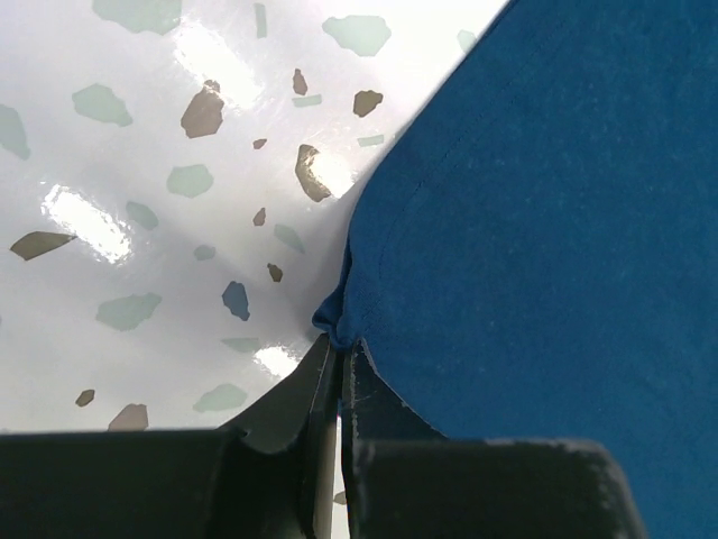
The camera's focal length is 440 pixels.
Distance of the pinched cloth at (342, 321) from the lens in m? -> 0.179 meters.
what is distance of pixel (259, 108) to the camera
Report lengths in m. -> 0.152 meters.
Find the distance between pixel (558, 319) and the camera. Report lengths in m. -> 0.221 meters.
